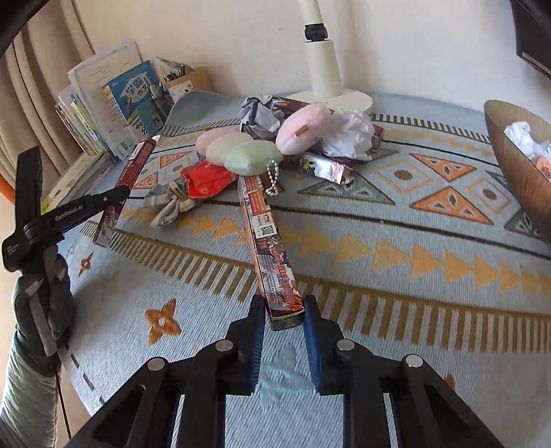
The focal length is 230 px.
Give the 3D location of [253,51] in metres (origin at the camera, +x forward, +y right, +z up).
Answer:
(0.364, -0.047, 0.360)

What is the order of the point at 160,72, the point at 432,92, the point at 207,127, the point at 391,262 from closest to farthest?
1. the point at 391,262
2. the point at 432,92
3. the point at 207,127
4. the point at 160,72

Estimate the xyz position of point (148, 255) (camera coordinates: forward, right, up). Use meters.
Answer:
(0.204, -0.131, -0.030)

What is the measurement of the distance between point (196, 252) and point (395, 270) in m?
0.159

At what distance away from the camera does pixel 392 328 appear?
109 millimetres

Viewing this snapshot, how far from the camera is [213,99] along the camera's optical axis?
1.424 feet

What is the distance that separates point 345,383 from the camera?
56mm

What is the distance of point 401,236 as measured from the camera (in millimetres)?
148

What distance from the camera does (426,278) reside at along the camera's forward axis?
0.400 feet

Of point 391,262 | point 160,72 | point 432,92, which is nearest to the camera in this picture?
point 391,262

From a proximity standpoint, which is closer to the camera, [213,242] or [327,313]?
[327,313]

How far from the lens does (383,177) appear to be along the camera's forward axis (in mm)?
193

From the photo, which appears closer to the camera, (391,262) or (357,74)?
(391,262)

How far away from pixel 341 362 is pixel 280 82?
48.6 cm

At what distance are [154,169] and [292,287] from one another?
1.135ft

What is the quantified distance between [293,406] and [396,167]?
0.725 ft

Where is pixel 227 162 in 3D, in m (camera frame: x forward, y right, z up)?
(0.200, -0.044, 0.057)

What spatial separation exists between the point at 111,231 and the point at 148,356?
0.536 feet

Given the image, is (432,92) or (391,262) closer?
(391,262)

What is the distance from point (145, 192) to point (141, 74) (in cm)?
41.0

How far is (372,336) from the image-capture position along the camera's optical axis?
0.110 metres

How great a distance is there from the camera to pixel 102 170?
45.4 centimetres

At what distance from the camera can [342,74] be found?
34.3cm
